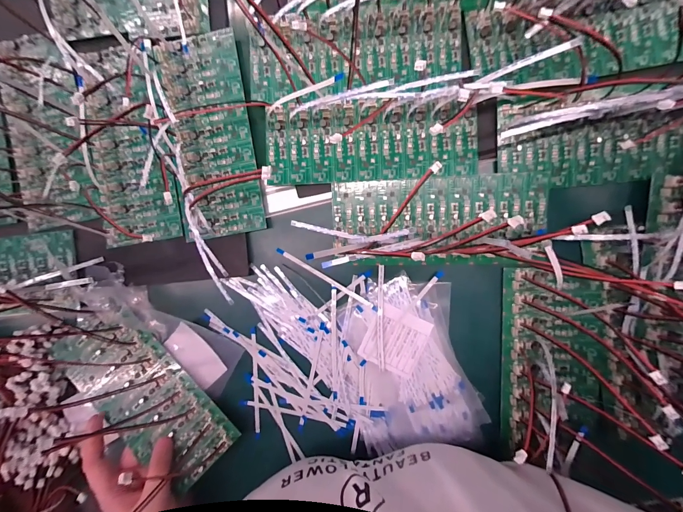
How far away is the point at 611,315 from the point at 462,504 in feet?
0.69

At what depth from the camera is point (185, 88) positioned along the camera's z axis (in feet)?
1.04

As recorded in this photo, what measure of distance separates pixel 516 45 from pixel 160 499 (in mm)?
529

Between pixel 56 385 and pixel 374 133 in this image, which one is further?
pixel 56 385

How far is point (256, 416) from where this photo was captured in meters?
0.34

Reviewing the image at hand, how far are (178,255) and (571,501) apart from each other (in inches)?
14.76

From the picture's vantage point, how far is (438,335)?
0.31 meters

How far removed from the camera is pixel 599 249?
0.957ft

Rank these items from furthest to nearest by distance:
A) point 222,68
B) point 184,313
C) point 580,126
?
point 184,313 → point 222,68 → point 580,126

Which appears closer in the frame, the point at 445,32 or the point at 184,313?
the point at 445,32

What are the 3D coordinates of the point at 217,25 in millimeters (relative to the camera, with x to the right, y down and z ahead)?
(-123, -229, 318)

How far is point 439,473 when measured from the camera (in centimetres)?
24.6

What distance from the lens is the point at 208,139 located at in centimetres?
31.7

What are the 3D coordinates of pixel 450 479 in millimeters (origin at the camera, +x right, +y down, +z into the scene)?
(81, 167, 238)

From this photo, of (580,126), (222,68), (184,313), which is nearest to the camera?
(580,126)

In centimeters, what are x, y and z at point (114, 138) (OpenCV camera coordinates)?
(-23.2, -12.0, 32.6)

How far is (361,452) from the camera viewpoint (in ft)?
1.05

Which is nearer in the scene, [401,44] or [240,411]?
[401,44]

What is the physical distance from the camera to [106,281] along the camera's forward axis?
328mm

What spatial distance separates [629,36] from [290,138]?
31.3cm

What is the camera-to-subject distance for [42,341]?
0.33 metres

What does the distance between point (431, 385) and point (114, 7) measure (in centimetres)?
49.0

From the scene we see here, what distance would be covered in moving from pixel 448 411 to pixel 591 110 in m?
0.28
